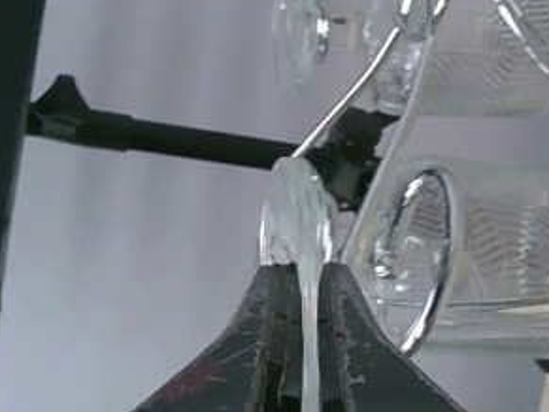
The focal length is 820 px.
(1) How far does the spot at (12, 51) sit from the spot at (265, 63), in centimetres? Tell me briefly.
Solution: The estimated distance from the spot at (12, 51) to the spot at (265, 63) is 30.4 centimetres.
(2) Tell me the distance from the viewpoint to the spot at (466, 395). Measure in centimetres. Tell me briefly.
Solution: The distance from the camera to the spot at (466, 395) is 75.8 centimetres.
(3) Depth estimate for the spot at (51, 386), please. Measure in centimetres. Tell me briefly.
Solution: Measured from the camera, the spot at (51, 386) is 70.0 centimetres away.
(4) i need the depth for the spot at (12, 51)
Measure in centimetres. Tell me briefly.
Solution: The camera is separated from the spot at (12, 51) by 41.4 centimetres.
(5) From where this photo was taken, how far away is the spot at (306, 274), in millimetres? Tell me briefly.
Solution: Relative to the camera, the spot at (306, 274) sits at a depth of 139 millimetres.
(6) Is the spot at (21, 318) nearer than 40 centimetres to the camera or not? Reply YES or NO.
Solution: NO
